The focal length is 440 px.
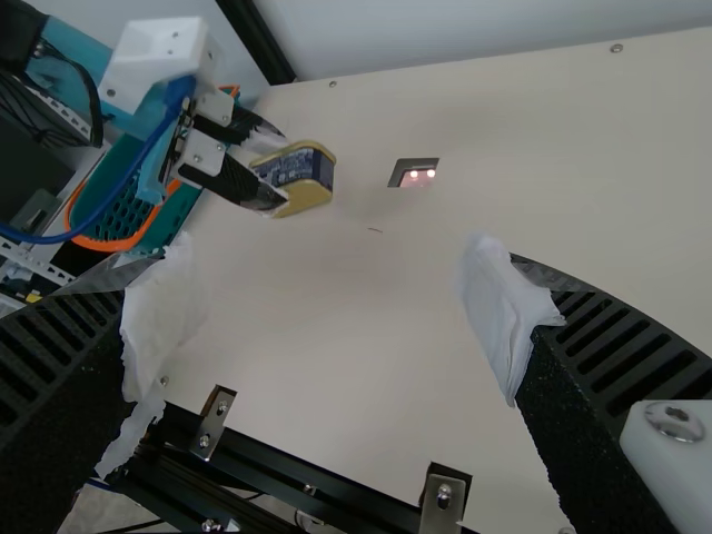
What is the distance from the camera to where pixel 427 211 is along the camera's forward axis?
21.40 inches

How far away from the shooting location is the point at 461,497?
0.372 metres

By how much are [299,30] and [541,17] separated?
0.404 m

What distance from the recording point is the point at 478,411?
0.402 metres

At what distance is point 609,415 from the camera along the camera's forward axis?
0.213ft

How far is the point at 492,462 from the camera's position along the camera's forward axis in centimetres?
37.7

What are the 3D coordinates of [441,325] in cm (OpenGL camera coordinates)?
(8.9, -6.2, -46.1)

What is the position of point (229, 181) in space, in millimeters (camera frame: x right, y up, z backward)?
(-110, 73, -379)

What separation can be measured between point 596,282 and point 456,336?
5.69 inches

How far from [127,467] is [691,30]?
0.878 metres

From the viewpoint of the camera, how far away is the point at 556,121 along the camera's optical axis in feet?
1.751

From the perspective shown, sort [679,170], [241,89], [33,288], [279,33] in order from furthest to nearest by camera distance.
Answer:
[33,288] > [241,89] > [279,33] > [679,170]

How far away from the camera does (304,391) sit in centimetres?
48.5

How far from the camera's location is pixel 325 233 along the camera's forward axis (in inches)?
23.46

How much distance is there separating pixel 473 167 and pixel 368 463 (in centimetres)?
36.6

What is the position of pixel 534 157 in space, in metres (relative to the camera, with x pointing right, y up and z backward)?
(0.213, 0.130, -0.520)

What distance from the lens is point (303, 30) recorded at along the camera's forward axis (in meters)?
0.772

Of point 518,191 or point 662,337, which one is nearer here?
point 662,337

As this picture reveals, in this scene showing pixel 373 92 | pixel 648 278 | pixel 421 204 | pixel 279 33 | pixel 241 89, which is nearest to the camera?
pixel 648 278

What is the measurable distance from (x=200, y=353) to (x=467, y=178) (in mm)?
413

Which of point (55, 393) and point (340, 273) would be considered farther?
point (340, 273)

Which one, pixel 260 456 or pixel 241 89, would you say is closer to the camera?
pixel 260 456

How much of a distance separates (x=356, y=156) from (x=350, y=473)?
43.0cm
